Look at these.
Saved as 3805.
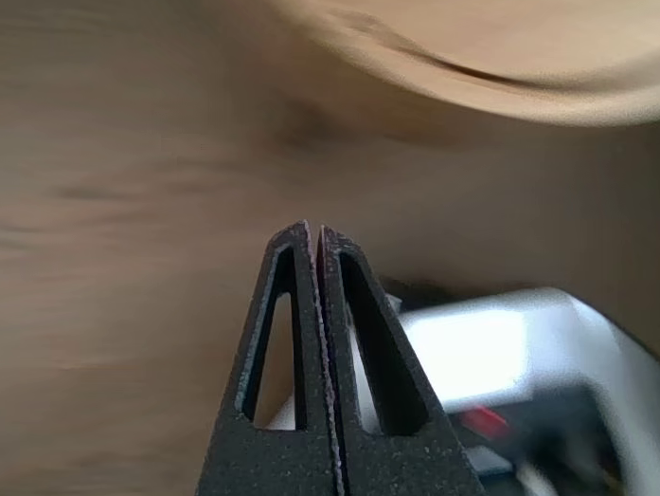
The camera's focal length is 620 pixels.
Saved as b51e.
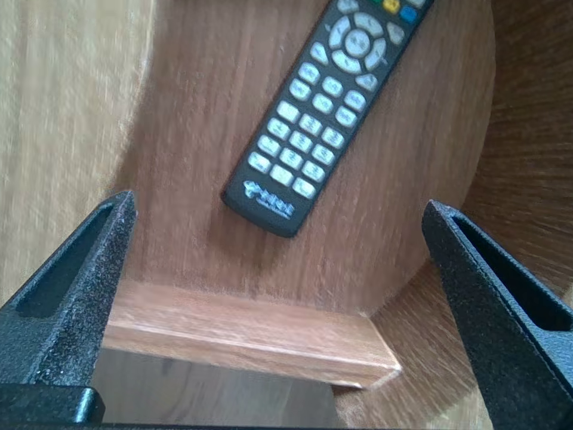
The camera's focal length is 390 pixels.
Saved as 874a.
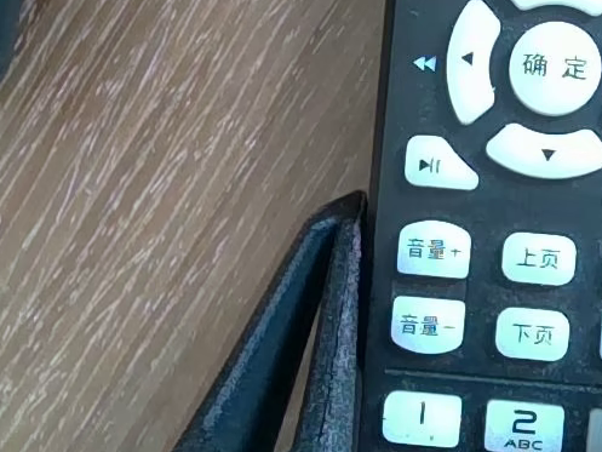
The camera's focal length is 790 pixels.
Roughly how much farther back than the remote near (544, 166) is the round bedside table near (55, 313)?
61 mm

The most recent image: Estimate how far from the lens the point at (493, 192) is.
96 mm

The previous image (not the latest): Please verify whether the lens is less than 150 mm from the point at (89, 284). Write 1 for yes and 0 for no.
1

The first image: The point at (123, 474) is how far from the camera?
928 mm

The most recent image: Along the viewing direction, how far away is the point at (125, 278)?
152 mm

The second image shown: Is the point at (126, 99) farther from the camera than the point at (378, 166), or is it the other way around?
the point at (378, 166)

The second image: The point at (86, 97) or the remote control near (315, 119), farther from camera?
the remote control near (315, 119)

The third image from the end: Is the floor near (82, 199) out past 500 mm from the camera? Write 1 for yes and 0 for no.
1

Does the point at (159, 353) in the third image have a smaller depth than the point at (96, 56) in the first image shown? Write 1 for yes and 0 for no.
1

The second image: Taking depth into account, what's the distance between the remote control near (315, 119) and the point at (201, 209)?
92 mm

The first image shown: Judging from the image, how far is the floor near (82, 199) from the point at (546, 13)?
719 mm

